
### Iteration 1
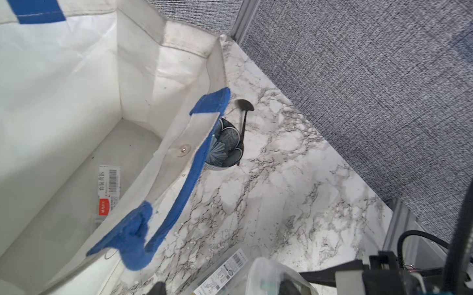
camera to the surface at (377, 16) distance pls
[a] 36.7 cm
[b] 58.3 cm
[b] 58.3 cm
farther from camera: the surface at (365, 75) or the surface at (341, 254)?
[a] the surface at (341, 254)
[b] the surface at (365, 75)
[b] the surface at (365, 75)
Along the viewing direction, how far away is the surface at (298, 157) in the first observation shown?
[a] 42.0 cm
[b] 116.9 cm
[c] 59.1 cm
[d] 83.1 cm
[c] 59.1 cm

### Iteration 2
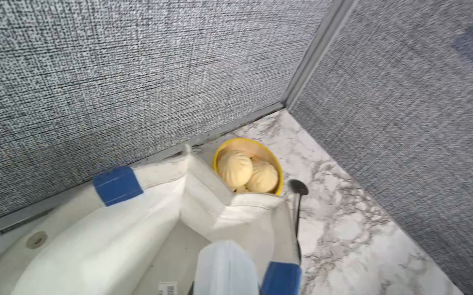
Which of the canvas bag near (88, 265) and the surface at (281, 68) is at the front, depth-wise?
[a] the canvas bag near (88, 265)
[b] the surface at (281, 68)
[a] the canvas bag near (88, 265)
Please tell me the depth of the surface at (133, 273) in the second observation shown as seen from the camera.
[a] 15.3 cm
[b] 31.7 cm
[b] 31.7 cm

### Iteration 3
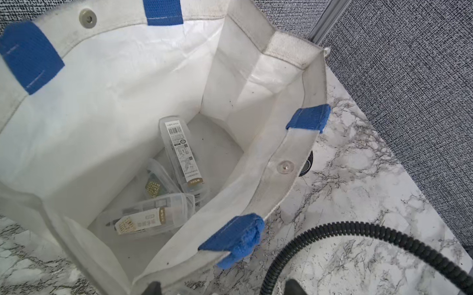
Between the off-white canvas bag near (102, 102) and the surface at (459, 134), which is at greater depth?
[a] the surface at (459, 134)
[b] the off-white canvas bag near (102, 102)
[a] the surface at (459, 134)
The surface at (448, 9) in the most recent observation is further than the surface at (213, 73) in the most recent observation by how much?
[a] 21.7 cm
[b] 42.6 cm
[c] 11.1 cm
[a] 21.7 cm
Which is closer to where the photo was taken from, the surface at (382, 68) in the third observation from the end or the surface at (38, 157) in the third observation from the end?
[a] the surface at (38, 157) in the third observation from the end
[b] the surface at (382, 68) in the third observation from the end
[a] the surface at (38, 157) in the third observation from the end
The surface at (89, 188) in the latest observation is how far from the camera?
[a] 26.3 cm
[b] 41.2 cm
[a] 26.3 cm
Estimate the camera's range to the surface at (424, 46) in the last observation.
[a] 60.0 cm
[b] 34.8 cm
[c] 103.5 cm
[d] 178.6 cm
[a] 60.0 cm
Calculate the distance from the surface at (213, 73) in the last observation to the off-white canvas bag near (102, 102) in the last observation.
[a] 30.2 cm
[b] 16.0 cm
[b] 16.0 cm
